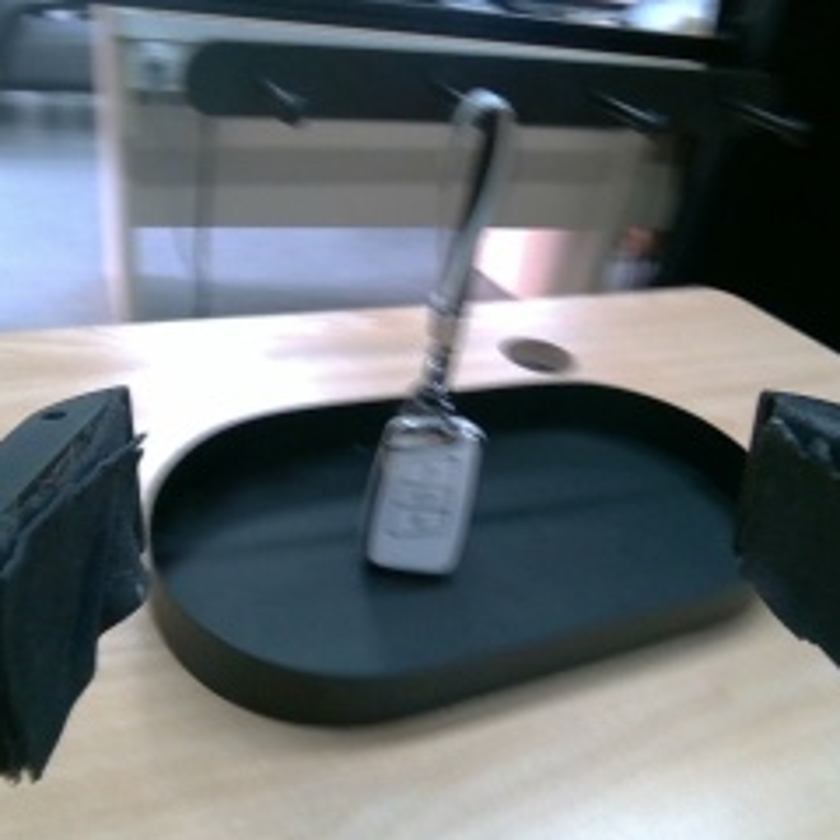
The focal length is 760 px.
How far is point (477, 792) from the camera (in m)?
0.243
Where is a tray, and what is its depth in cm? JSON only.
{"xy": [334, 642], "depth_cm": 28.3}
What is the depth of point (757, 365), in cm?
55.3
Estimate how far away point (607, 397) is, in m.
0.422
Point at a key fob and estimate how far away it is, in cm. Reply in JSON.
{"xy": [421, 484], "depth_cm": 30.1}
